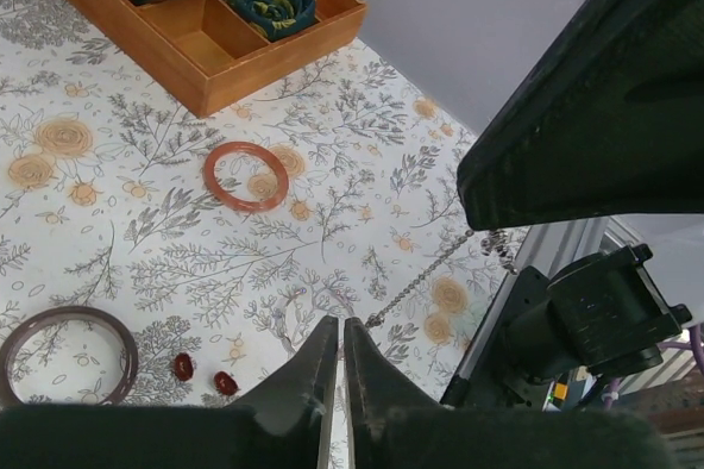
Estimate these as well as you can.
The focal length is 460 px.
Are my finger tips less than 60 centimetres off from the floral cloth at (90, 211)? Answer yes or no.
Yes

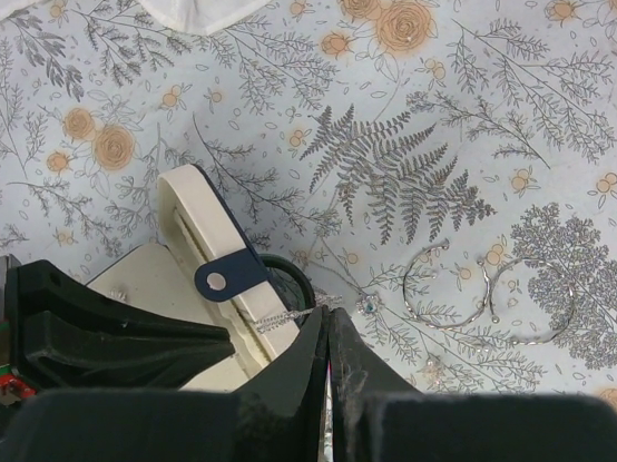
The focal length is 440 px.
Are my finger tips less than 61 centimetres off from the white cloth at (193, 10)? Answer yes or no.
Yes

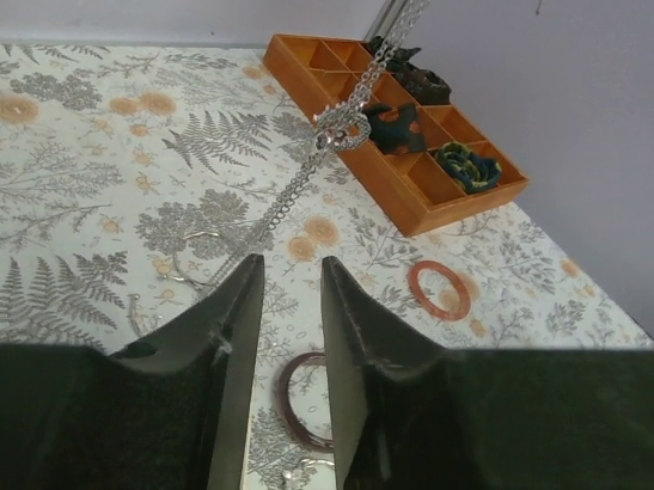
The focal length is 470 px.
Are my finger tips less than 80 centimetres off from the floral cloth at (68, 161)? Answer yes or no.
Yes

